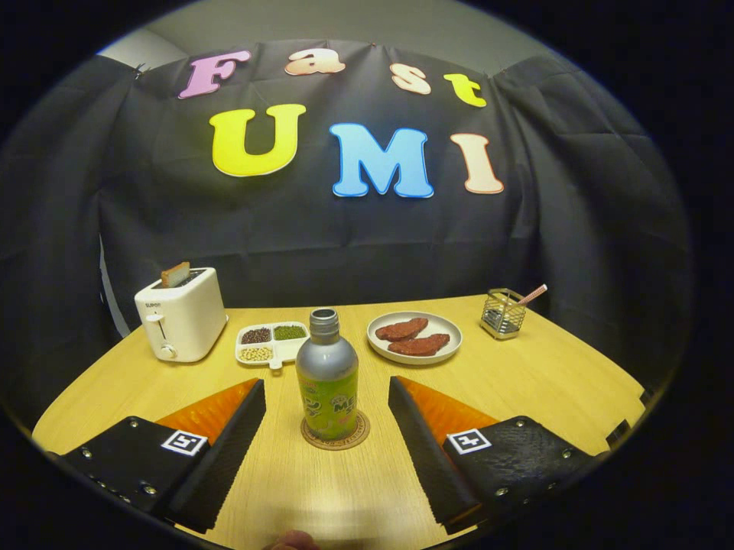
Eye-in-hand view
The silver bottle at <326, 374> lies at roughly 20.0 centimetres from the camera.
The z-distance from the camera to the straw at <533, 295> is 44.9 centimetres.
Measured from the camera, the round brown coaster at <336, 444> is 23.5 centimetres away.
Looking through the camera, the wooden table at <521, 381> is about 33.3 centimetres away.
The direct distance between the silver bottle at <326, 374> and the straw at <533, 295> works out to 46.7 centimetres.
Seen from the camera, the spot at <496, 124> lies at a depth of 73.3 centimetres.
